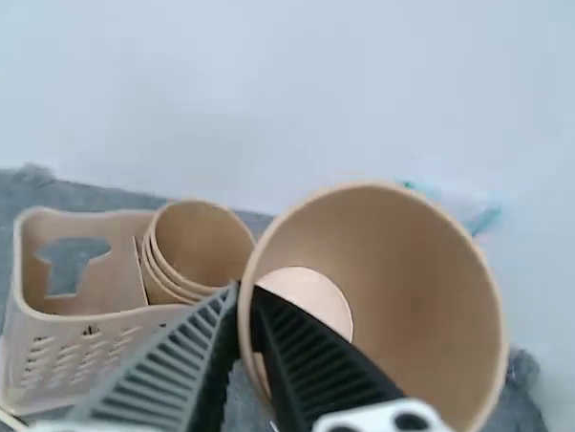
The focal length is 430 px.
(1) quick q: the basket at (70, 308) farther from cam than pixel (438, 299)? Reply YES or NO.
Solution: YES
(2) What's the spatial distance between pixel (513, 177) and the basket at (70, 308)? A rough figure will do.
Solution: about 590 mm
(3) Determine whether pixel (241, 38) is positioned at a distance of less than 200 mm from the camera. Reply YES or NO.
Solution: NO
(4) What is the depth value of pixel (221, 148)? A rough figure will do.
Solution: about 512 mm
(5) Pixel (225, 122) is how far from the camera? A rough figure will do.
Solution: about 487 mm
